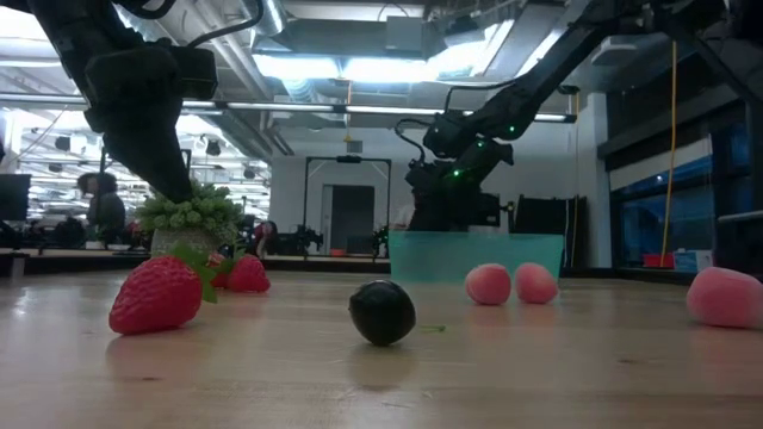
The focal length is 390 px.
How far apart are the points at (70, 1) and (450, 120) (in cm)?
51.3
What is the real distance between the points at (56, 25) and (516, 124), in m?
0.549
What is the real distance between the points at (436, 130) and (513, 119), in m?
0.132
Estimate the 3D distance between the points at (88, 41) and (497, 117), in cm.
49.3
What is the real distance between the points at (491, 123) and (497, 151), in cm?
4.7
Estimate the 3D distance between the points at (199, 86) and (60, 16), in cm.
10.9
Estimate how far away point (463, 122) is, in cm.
62.4
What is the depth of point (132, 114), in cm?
29.7
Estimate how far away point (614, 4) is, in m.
0.511
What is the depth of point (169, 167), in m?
0.328
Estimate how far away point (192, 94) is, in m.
0.389
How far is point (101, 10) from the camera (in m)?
0.321
